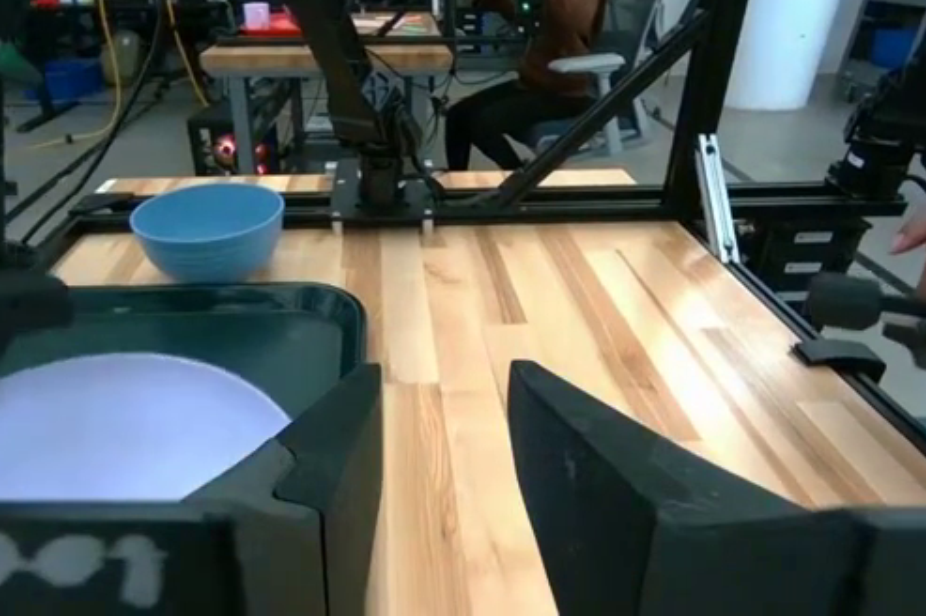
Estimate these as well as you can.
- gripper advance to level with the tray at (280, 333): 39 centimeters
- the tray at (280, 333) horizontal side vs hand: left
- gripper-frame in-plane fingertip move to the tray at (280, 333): left 11 centimeters and down 17 centimeters
